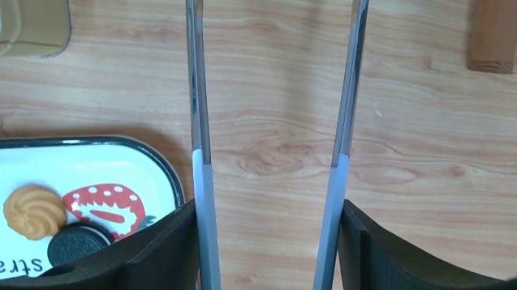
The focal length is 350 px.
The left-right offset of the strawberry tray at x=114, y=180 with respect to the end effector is 116 mm to the left.
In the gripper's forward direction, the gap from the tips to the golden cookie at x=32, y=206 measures 51 mm.
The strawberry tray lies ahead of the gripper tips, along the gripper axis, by 68 mm.
